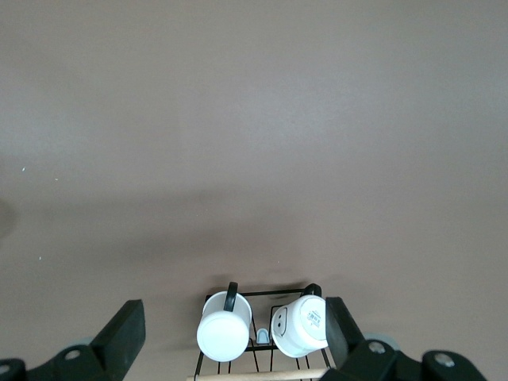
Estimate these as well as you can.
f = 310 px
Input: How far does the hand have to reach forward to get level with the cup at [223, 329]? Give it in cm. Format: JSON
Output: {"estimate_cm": 32.6}
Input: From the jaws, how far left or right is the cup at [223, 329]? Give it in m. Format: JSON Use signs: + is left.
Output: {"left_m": 0.041}
